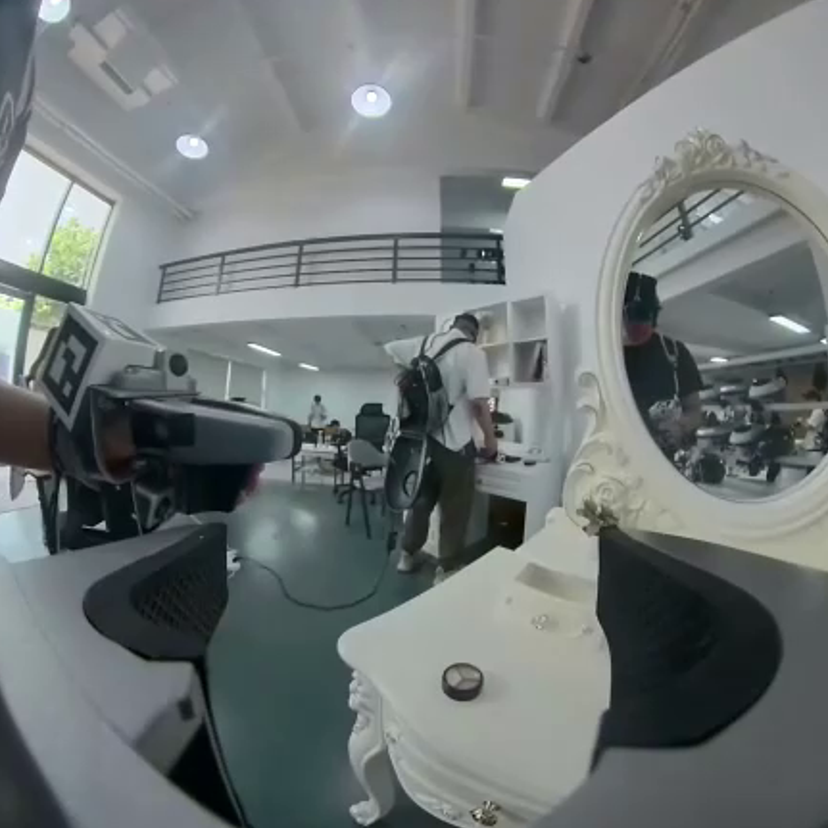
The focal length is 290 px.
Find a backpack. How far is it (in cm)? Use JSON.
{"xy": [423, 394], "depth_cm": 154.4}
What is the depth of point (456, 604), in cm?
44.1
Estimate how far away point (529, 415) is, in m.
2.738
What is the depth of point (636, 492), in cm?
43.1
